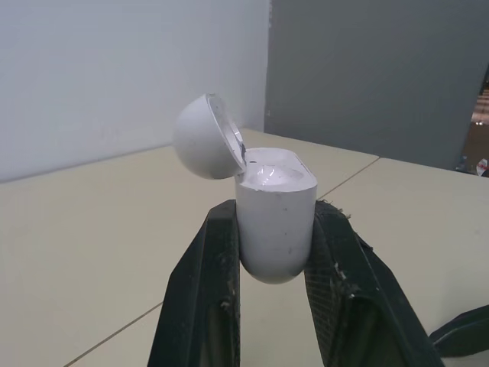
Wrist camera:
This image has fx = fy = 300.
How far should the jaws open to grab the lid seen at <208, 141>?
Answer: A gripper closing on the lid seen at <208, 141> needs an opening of about 0.7 in.
